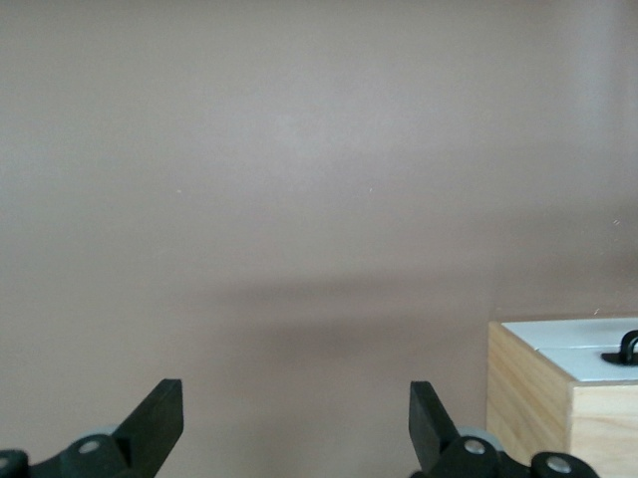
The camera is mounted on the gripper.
I'm wondering how far the spot at pixel (279, 65) is from the spot at pixel (376, 336). [millimetres] No need to be exact. Format: JSON
Answer:
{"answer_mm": 436}
How far into the scene is the spot at pixel (147, 166), counting from the camera (millimetres)? No need to be exact. Format: JSON
Answer:
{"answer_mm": 575}
How far is the spot at pixel (612, 205) to the spot at pixel (27, 274) (millimetres)? No need to be exact. Format: JSON
Answer:
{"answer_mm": 905}
Please determine how far apart the spot at pixel (147, 166) and the spot at pixel (163, 109) are. [millimetres] No need to be exact. Format: JSON
Answer:
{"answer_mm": 89}
what is distance of the spot at pixel (376, 336) to the camera
[millimetres] No need to be exact. Format: JSON
Answer:
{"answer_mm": 615}
The spot at pixel (163, 109) closer than 400 millimeters to the lens? Format: JSON
Answer:
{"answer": false}
